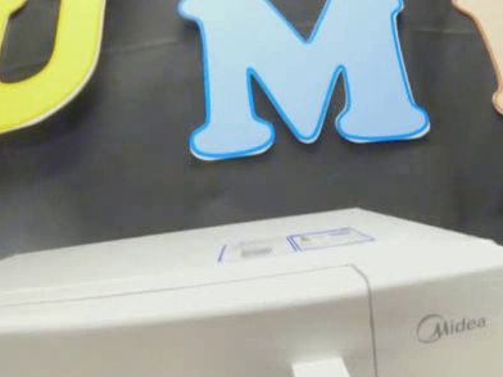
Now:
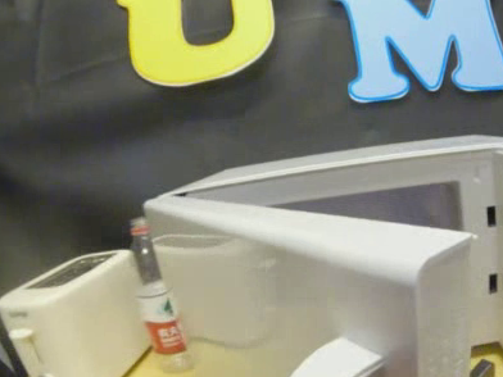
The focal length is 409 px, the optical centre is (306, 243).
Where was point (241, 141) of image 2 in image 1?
[44, 211]
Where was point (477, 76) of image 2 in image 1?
[371, 121]
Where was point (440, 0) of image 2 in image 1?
[330, 20]
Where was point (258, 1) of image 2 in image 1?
[88, 24]
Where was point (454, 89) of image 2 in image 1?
[338, 139]
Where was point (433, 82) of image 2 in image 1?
[308, 131]
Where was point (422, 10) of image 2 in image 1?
[303, 33]
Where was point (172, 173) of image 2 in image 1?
out of view
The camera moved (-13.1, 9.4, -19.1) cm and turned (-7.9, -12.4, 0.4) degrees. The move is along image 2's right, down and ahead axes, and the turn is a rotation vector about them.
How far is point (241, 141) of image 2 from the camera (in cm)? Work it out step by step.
Same point in image 1: (44, 211)
Lens distortion: too large to triangulate
Estimated depth: about 72.4 cm
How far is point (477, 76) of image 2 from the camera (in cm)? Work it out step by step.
Same point in image 1: (371, 121)
Lens distortion: too large to triangulate
Estimated depth: about 68.9 cm
